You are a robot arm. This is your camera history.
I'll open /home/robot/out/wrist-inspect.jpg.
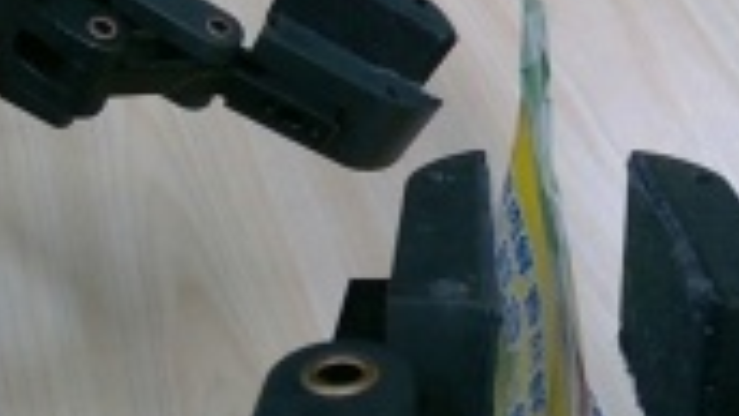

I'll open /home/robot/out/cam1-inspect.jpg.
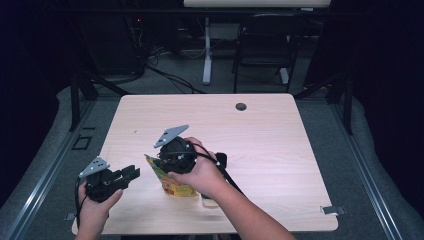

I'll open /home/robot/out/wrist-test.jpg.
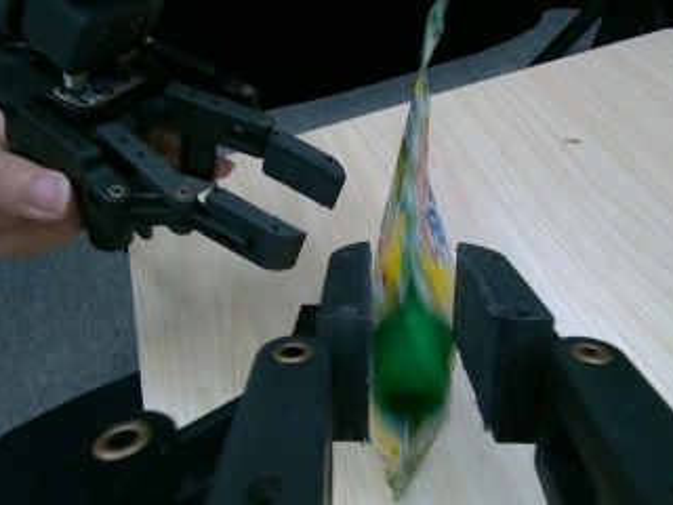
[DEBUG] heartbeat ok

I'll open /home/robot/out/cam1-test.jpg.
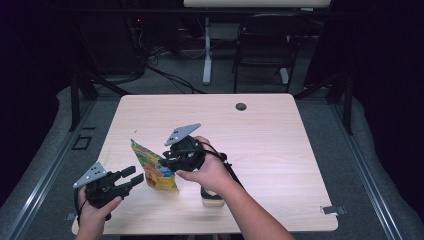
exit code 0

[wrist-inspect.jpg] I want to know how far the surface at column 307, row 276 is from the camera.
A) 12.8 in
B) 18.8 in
A
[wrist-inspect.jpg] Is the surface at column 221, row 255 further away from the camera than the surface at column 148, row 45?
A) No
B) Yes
B
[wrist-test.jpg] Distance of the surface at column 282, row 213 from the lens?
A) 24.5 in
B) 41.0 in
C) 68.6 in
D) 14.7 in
D
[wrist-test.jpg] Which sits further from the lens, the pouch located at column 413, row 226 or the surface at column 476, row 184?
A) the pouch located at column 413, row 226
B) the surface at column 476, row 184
B
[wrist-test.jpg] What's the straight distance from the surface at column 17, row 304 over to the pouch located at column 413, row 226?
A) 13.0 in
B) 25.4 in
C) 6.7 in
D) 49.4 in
D
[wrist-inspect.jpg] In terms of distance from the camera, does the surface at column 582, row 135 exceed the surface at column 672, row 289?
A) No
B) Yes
B
